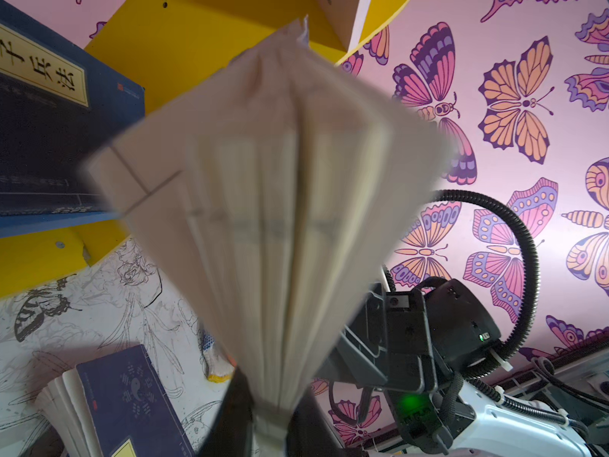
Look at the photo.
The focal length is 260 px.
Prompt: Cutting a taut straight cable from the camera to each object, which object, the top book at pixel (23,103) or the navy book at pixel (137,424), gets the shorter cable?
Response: The top book

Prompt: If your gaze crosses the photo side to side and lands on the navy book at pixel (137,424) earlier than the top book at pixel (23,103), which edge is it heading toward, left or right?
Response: Left

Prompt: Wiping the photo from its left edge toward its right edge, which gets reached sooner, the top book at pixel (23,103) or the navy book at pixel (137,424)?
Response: The top book

